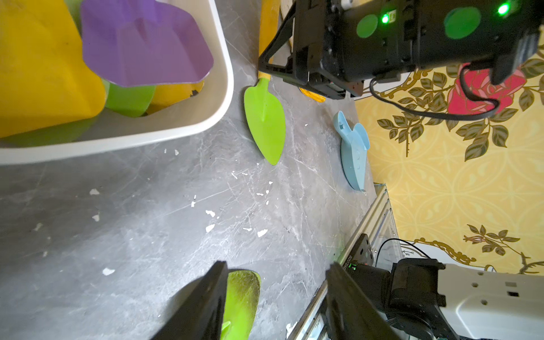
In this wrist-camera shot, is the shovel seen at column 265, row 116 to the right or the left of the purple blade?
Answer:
right
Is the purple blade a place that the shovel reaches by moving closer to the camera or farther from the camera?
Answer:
closer
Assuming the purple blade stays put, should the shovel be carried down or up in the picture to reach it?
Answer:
up
